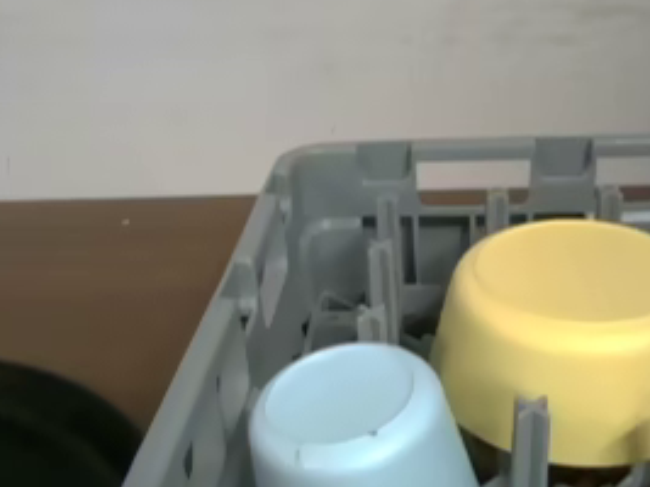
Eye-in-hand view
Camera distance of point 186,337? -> 0.466 meters
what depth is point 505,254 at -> 0.312 meters
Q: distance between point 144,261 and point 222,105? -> 0.140 meters
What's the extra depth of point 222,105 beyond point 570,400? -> 0.355 meters
